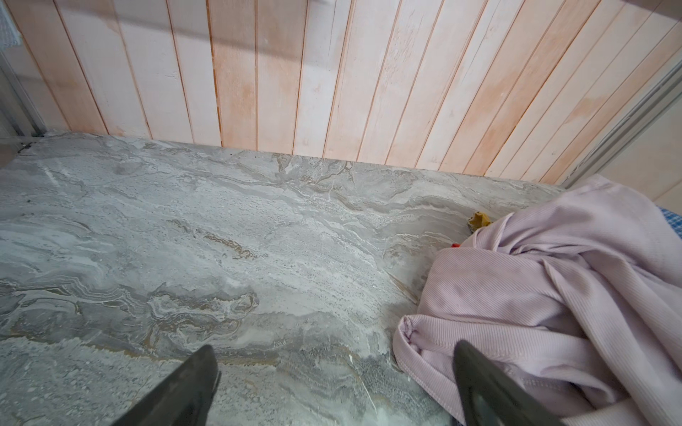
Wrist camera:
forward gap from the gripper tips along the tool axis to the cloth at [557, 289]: 9 cm
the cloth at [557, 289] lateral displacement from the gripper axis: 18 cm to the right
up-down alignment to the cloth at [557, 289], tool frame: 5 cm down
